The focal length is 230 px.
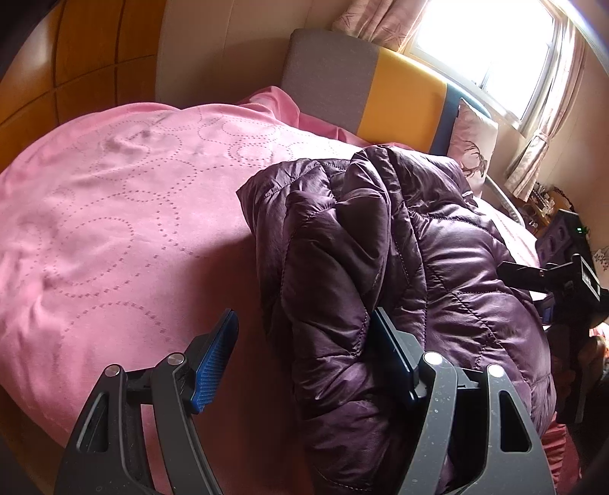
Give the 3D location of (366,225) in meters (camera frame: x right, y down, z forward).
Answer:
(0.030, -0.014, 0.114)

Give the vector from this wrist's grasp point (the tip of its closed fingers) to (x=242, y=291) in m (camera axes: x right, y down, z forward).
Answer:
(-0.051, -0.005, 0.056)

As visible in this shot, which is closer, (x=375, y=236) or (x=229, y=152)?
(x=375, y=236)

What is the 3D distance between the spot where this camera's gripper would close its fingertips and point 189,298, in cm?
9.7

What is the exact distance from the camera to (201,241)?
0.665ft

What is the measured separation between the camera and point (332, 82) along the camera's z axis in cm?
83.0

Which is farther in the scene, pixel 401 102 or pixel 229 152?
pixel 401 102

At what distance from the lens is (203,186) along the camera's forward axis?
0.26 metres

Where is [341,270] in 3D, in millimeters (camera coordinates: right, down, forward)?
(17, 7, 107)

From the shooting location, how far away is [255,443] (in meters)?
0.11

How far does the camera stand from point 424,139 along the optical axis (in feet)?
3.17

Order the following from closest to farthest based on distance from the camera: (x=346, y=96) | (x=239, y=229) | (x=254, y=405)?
(x=254, y=405)
(x=239, y=229)
(x=346, y=96)

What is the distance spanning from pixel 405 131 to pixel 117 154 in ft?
3.71

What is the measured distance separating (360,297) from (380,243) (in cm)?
2.9

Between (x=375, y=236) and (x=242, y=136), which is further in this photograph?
(x=242, y=136)

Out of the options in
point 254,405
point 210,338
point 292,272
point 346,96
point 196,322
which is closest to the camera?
point 210,338

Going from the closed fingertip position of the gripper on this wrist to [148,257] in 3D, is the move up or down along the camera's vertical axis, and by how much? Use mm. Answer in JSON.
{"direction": "up", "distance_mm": 32}

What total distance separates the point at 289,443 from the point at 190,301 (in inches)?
5.00

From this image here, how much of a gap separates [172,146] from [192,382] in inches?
14.18

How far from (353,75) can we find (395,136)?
356 mm

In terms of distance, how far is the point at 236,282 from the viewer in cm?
18.9

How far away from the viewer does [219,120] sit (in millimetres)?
391

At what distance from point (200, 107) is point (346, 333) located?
0.55m

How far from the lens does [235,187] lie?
26.7cm

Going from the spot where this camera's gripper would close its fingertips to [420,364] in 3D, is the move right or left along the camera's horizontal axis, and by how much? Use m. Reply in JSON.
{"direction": "right", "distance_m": 0.043}

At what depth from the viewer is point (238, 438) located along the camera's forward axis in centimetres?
11.2

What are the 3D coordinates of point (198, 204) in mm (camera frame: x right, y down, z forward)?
(-116, -55, 234)
